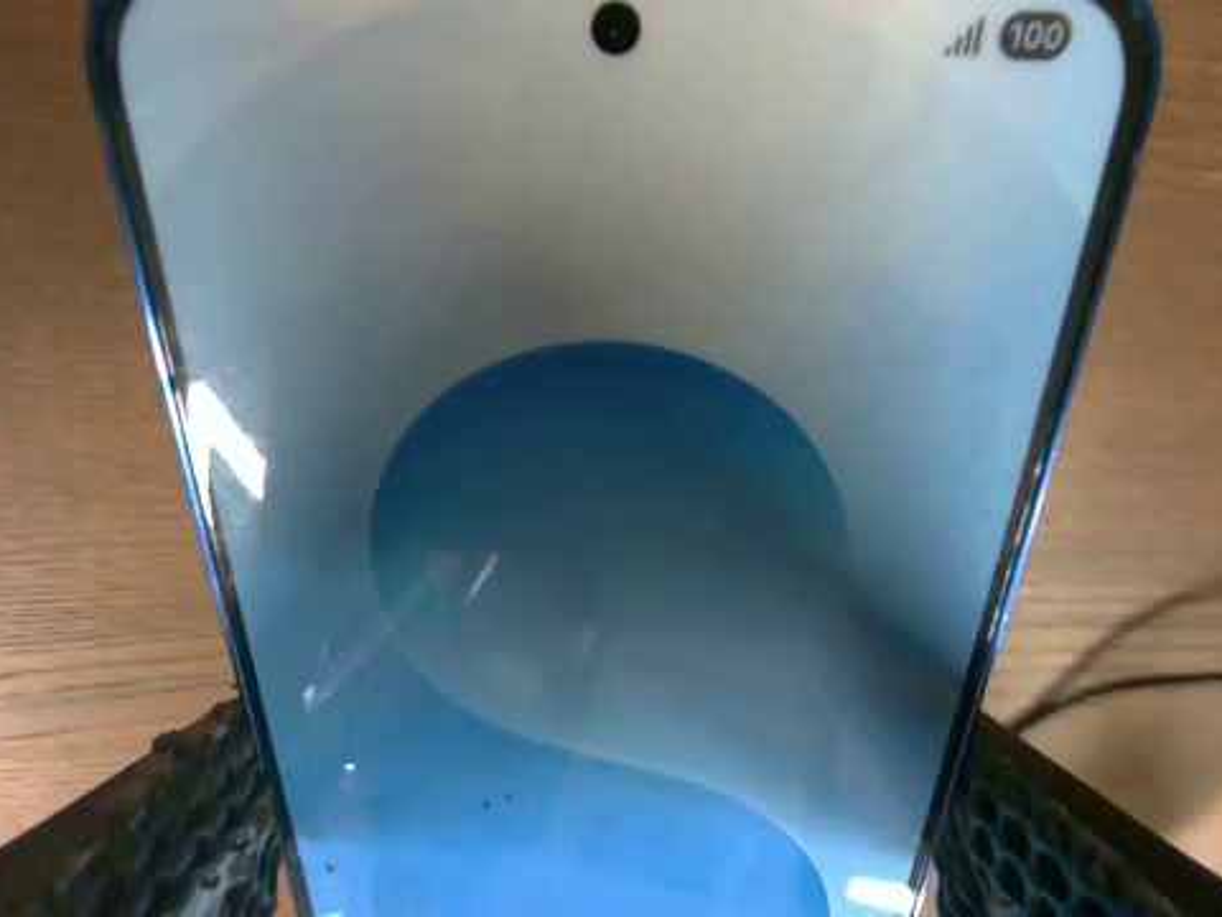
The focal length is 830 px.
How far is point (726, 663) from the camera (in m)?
0.080
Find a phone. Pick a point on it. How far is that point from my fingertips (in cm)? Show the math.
Where the fingertips would meet: at (617, 751), depth ≈ 9.5 cm
Phone: at (619, 276), depth ≈ 6.3 cm
Ahead = object depth − fingertip depth = 6.3 − 9.5 = -3.2 cm
Right of the fingertips ≈ 0.1 cm
Down from the fingertips ≈ -4.8 cm
Total distance = √(ahead² + right² + down²) = √((-3.2)² + 0.1² + (-4.8)²) = 5.8 cm
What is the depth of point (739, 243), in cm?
6.2
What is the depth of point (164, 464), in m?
0.220
